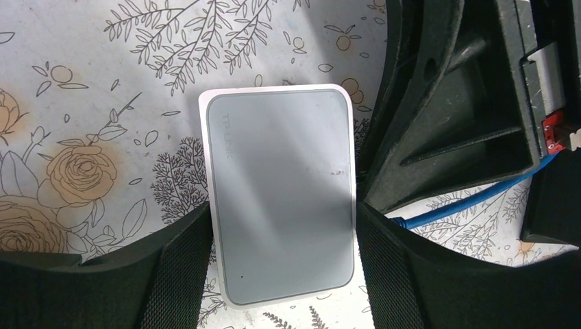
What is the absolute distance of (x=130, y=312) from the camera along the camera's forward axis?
0.067 metres

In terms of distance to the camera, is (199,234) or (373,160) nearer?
(199,234)

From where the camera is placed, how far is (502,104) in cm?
11.8

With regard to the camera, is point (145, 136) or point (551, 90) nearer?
point (551, 90)

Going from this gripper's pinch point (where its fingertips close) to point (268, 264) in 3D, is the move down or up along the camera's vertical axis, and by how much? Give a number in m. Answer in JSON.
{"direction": "down", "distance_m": 0.027}

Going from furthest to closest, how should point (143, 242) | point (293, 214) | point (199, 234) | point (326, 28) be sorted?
point (326, 28) → point (293, 214) → point (199, 234) → point (143, 242)

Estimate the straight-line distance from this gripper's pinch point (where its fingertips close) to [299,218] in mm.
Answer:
12

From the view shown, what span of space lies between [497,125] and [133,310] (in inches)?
5.71

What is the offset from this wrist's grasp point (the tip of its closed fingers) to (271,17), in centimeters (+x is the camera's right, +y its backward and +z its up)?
(-0.8, -0.1, 9.6)

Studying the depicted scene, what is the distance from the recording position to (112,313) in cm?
6.1

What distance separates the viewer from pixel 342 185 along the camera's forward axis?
14.3 cm

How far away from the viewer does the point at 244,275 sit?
0.138 m

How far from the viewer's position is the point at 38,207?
0.130 metres

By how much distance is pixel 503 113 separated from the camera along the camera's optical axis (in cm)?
12.0

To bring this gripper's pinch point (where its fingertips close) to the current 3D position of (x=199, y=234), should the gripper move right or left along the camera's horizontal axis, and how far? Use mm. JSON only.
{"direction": "left", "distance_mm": 35}

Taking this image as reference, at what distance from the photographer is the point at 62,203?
132mm

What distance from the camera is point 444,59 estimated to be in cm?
10.4

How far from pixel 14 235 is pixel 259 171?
111 millimetres

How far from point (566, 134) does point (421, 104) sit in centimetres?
5.7

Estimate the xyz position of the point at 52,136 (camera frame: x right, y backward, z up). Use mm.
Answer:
(-106, -128, 14)

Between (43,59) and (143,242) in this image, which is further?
(43,59)

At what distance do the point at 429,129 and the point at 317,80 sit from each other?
6.5 centimetres

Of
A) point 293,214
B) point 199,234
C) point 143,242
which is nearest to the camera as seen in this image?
point 143,242

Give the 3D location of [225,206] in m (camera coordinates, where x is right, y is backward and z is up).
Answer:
(-0.030, -0.132, -0.018)

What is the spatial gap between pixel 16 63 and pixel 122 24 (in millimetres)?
45

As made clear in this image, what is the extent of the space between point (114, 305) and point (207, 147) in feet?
0.252

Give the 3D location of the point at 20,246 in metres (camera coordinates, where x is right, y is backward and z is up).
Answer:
(-0.121, -0.130, -0.035)
